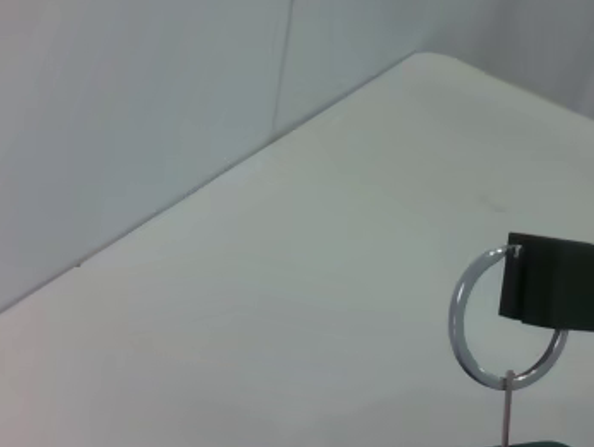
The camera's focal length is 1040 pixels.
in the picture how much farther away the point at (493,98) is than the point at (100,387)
28.5 cm.
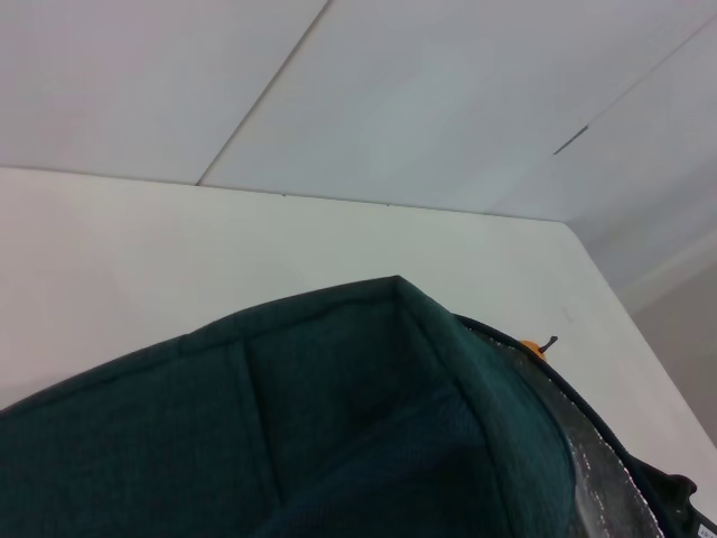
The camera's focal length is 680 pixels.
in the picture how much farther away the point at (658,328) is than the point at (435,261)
88.1 cm.
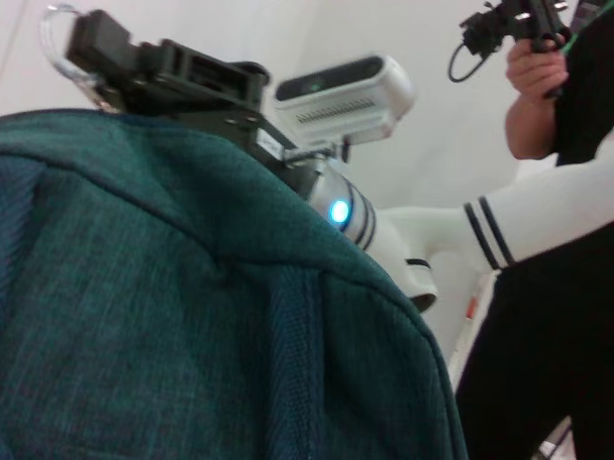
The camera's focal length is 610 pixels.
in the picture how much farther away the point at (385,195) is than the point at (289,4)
22.8 cm.
